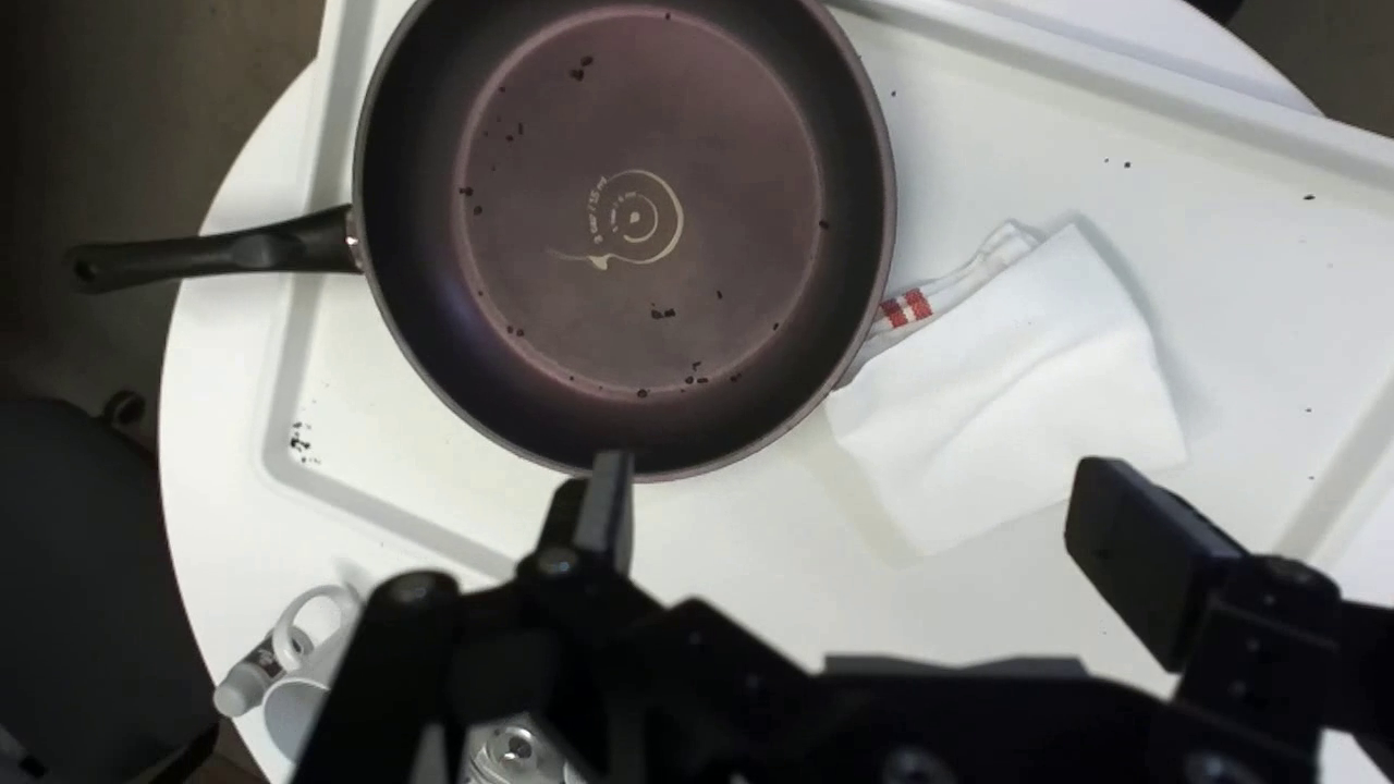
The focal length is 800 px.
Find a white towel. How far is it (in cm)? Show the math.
Location: (1013, 392)
Edges: (881, 506), (1148, 326)
Apparent size = sqrt((1148 - 881)**2 + (506 - 326)**2) = 322 px
Real size ~ 18.4 cm
Depth = focal length * real size / apparent size = 800 * 18.4 / 322 = 45.7 cm
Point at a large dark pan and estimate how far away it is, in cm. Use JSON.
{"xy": [653, 121], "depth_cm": 48.1}
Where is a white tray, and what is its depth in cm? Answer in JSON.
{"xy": [1230, 260], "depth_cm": 43.1}
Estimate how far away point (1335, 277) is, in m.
0.42
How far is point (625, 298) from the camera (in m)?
0.52
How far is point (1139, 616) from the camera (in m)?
0.14
